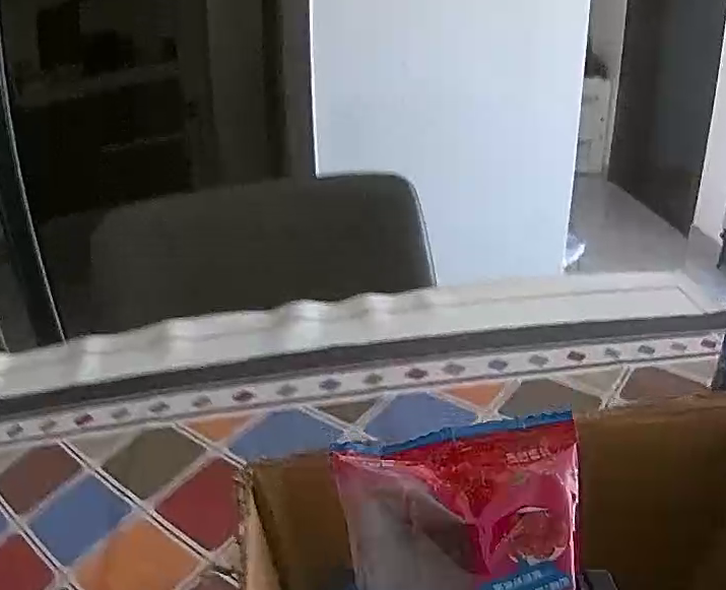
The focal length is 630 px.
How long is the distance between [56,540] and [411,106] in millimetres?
1138

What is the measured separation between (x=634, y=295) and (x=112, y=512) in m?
0.556

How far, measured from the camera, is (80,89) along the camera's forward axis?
293.0 cm

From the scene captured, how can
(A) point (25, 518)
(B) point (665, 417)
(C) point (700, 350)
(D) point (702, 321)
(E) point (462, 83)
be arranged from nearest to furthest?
(B) point (665, 417) → (A) point (25, 518) → (C) point (700, 350) → (D) point (702, 321) → (E) point (462, 83)

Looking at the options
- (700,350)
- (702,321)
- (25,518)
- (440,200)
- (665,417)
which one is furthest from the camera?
(440,200)

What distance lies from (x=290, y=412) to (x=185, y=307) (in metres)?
0.227

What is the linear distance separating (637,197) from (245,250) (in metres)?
3.064

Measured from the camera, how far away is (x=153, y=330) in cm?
62.3

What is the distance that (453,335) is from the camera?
22.61 inches

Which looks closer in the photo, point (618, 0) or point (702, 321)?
point (702, 321)

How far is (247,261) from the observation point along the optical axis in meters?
0.659

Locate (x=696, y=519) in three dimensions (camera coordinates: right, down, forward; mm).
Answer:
(162, 106, 259)

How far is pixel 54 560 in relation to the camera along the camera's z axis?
361 mm

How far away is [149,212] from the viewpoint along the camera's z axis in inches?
25.45

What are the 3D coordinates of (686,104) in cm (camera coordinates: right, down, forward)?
(153.0, -102.2, 270.9)

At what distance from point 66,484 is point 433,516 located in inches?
16.19

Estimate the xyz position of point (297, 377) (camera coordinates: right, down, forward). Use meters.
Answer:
(-0.057, 0.069, 0.531)

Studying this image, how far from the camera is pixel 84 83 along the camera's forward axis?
2934 millimetres

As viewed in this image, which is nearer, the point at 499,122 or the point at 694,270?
the point at 499,122

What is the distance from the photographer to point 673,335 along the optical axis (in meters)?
0.562

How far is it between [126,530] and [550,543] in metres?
0.360

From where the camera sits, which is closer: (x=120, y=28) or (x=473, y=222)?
(x=473, y=222)

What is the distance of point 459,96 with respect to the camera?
131.5 centimetres
